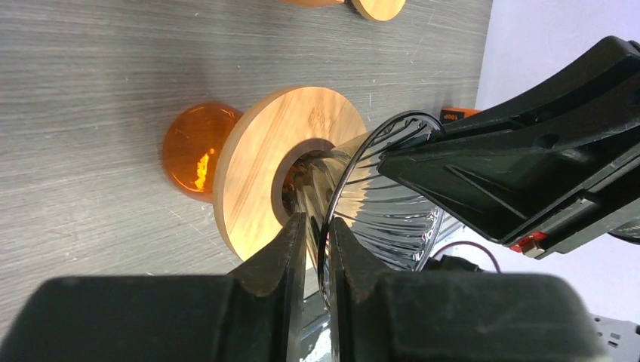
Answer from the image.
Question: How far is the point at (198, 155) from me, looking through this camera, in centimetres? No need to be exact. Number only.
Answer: 29

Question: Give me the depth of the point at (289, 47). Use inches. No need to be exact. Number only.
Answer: 13

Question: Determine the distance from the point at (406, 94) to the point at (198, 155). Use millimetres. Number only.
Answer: 346

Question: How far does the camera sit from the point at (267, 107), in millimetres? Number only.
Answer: 167

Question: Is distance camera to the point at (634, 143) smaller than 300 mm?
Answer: yep

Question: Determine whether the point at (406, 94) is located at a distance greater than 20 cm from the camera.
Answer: yep

